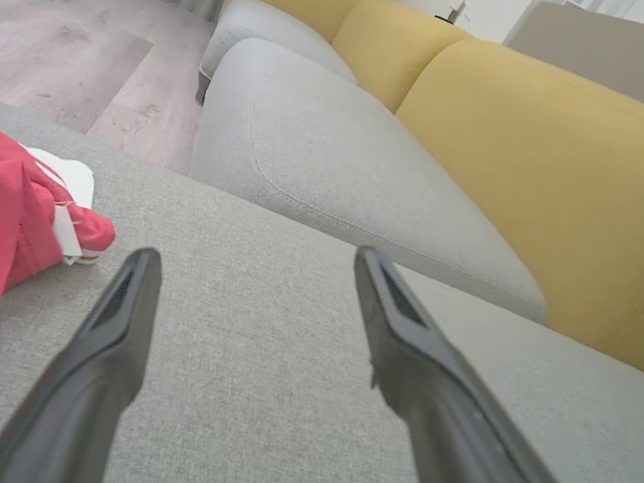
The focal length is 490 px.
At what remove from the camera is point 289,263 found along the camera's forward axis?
39.2cm

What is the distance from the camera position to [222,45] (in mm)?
1718

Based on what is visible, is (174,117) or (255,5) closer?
(174,117)

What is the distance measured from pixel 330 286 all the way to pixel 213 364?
154 mm

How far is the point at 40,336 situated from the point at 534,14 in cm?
203.5

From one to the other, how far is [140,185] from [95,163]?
4.1cm

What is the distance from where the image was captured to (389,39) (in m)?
2.012

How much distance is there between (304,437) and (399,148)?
906 mm

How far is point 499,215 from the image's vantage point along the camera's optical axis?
1.090 m

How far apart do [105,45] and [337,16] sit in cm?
141.0

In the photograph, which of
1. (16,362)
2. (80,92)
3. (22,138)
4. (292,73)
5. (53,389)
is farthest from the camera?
(80,92)

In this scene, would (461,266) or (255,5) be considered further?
(255,5)

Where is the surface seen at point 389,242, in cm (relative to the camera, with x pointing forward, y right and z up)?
(69.0, 9.2, -0.1)

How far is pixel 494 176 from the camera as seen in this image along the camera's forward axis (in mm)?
1154

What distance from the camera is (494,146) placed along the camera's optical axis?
47.36 inches

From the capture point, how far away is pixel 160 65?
1949mm

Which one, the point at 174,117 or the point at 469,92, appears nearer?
the point at 469,92

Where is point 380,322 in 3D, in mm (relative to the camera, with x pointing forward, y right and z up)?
(91, 10, -15)

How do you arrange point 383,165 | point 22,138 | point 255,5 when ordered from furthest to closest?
point 255,5
point 383,165
point 22,138

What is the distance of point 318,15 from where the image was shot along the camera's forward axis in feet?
9.002

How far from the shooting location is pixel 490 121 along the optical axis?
1.256m

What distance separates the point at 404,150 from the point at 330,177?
0.437 metres

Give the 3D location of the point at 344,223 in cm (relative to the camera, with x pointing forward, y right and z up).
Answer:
(66.6, 3.0, 2.5)
